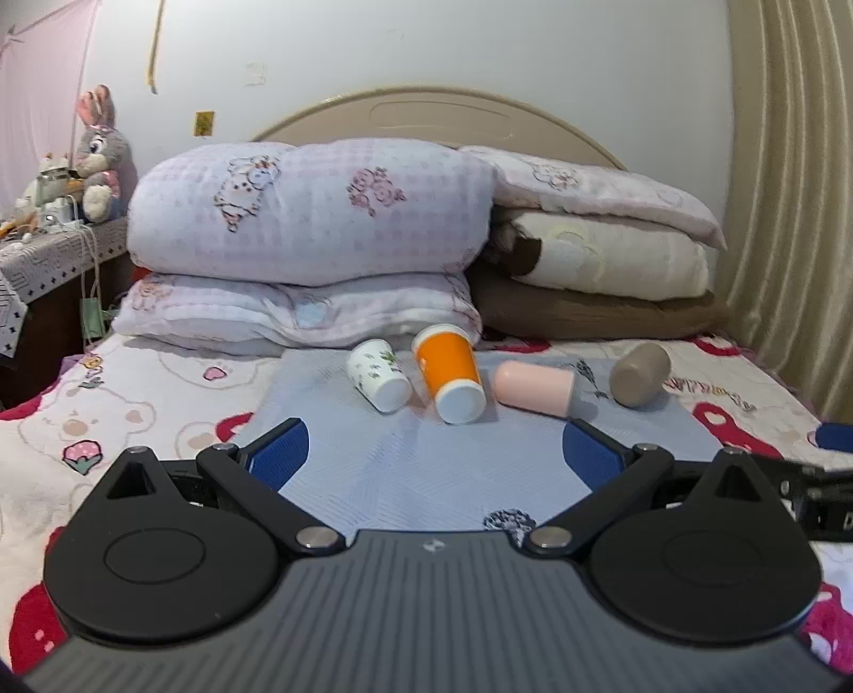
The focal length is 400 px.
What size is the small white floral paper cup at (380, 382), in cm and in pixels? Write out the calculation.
Physical size ≈ 10.1 cm
Edge pixels: (360, 344), (396, 410)
Apparent size = √((396 − 360)² + (410 − 344)²) = 75 px
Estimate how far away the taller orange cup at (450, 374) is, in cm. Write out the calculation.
Physical size ≈ 6.6 cm
Edge pixels: (426, 384), (475, 364)
Apparent size = √((475 − 426)² + (384 − 364)²) = 53 px
Distance = focal length × physical size / apparent size = 400 × 6.6 / 53 = 49.8 cm
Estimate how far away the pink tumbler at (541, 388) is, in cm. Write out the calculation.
Physical size ≈ 10.4 cm
Edge pixels: (493, 379), (571, 395)
Apparent size = √((571 − 493)² + (395 − 379)²) = 80 px
Distance = focal length × physical size / apparent size = 400 × 10.4 / 80 = 52.0 cm
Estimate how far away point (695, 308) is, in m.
0.779
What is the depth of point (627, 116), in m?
1.057
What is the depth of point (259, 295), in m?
0.605
